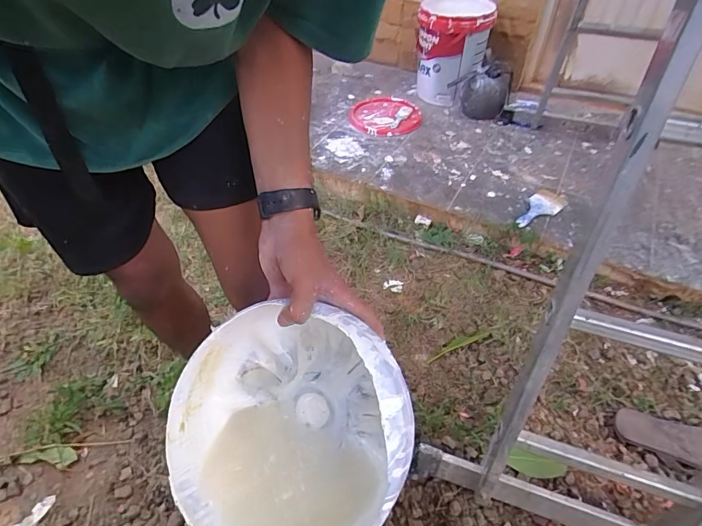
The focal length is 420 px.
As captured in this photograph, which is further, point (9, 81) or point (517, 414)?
point (517, 414)

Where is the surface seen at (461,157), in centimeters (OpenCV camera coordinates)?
(40.6, -38.9, 153.4)

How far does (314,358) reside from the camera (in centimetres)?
51.3

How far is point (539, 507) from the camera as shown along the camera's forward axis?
78.6 centimetres

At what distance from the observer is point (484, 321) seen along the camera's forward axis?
1.141 meters

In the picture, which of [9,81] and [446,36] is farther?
[446,36]

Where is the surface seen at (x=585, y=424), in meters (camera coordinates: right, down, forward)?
(0.522, 0.359, 0.931)

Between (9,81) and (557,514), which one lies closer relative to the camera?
(9,81)

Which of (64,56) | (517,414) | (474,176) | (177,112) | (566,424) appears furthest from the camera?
(474,176)

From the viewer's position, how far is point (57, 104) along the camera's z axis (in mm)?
401

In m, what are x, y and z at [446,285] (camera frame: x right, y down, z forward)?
(0.282, 0.066, 1.231)

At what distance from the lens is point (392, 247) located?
1329 millimetres

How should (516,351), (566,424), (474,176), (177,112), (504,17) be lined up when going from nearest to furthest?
(177,112) < (566,424) < (516,351) < (474,176) < (504,17)

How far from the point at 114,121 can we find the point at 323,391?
371mm

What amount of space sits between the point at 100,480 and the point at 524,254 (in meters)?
1.227

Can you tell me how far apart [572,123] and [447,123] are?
0.480 meters

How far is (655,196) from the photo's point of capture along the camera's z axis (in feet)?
4.089

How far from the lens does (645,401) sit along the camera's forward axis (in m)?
0.956

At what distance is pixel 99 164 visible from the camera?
0.448m

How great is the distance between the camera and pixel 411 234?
4.501ft

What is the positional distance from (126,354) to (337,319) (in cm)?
89.4

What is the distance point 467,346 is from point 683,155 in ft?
3.499

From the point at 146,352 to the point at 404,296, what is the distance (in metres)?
0.703
